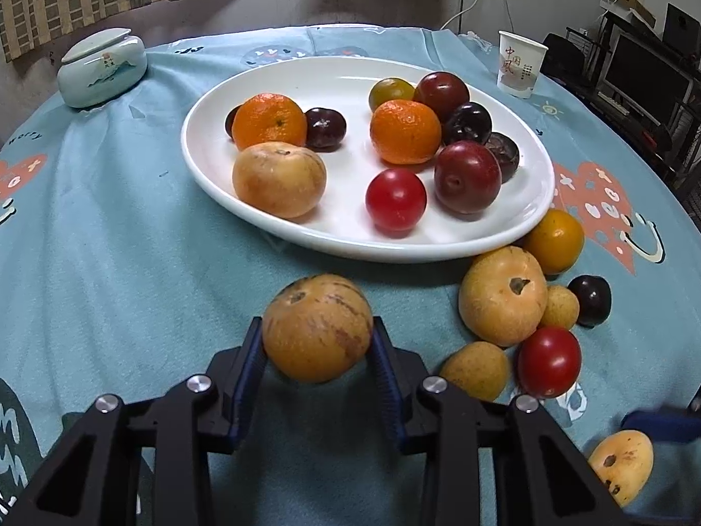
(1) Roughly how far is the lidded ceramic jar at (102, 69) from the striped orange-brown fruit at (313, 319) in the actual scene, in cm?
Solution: 40.2 cm
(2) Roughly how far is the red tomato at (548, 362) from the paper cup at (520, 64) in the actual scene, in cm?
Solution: 38.5 cm
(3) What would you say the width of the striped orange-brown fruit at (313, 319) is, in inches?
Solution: 1.5 in
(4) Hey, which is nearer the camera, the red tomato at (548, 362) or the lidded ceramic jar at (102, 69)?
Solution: The red tomato
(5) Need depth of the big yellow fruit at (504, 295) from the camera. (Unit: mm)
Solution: 112 mm
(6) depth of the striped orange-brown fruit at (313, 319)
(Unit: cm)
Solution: 9.8 cm
